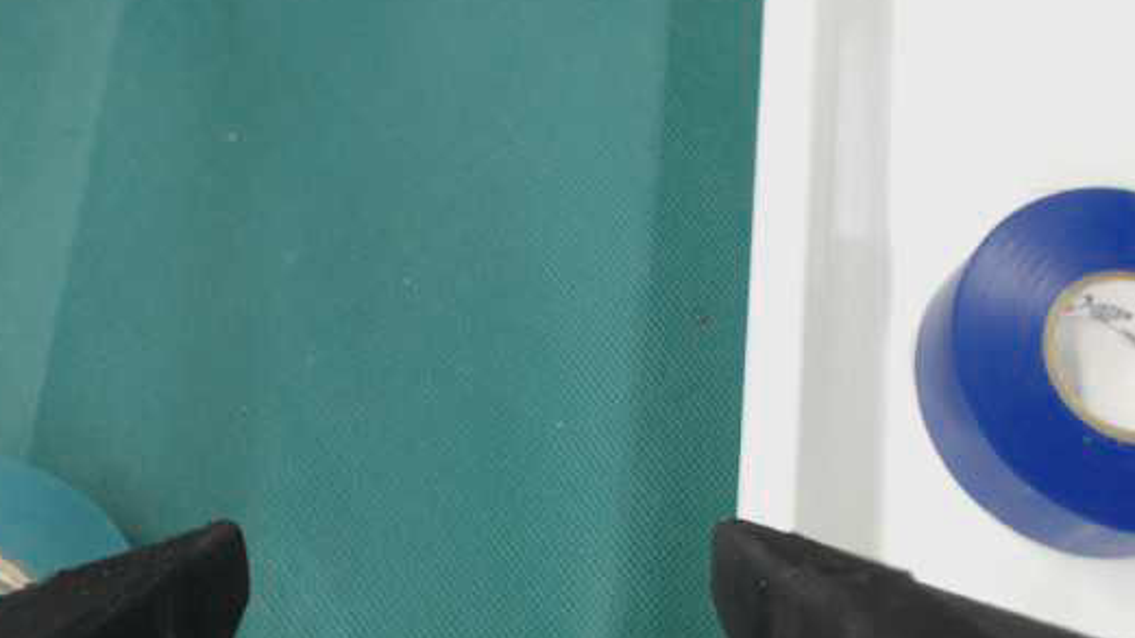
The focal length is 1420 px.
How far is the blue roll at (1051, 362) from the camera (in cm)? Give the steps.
Actual size ≈ 7.1 cm
Endpoints: (1051, 197), (1051, 545)
Size in the image = 545 − 197 = 348 px
Depth = focal length × actual size ÷ size in the image = 1420 × 7.1 ÷ 348 = 29.0 cm
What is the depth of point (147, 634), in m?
0.12
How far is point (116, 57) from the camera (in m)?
0.30
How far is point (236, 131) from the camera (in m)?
0.30
